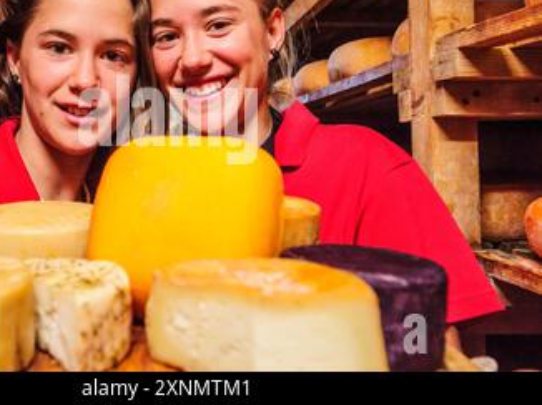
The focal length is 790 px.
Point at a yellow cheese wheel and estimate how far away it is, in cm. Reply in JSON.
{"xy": [185, 204], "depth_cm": 73.3}
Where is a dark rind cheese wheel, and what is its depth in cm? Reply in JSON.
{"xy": [396, 297], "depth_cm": 68.3}
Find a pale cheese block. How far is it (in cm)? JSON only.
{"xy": [263, 317], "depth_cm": 63.4}
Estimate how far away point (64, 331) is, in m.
0.68
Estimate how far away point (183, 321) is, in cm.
67.3
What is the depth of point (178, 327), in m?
0.68
